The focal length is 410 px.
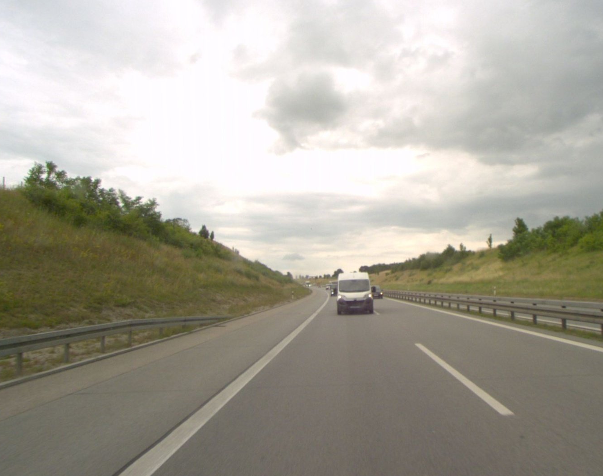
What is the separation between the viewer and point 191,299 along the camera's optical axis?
2556 cm

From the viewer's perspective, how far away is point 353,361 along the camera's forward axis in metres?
8.80

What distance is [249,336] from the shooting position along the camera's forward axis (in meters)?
14.8

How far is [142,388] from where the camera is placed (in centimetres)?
736

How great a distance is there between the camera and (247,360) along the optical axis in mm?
9663

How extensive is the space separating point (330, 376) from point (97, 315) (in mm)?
12009

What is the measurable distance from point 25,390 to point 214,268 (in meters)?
33.1

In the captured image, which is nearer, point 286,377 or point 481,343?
point 286,377

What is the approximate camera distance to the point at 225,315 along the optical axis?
23.8 metres

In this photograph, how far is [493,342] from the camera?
1036cm

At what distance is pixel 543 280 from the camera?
1809 inches

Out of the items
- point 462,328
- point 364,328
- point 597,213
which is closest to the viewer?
point 462,328

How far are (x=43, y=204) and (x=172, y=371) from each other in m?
23.3

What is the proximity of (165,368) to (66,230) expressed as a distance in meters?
19.6

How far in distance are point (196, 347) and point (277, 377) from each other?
5617 millimetres

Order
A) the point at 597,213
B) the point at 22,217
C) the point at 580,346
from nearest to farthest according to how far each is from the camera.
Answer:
1. the point at 580,346
2. the point at 22,217
3. the point at 597,213

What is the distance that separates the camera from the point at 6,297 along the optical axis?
44.7 feet

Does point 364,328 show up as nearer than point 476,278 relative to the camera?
Yes

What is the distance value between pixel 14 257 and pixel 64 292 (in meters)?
2.67

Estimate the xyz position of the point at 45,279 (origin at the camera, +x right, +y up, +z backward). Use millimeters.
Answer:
(-9607, -1744, -16927)

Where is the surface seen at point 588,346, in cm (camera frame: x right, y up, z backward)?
(706, -263, -901)

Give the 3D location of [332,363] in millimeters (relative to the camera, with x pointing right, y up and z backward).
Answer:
(714, -2789, -8734)

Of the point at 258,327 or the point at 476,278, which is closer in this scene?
the point at 258,327
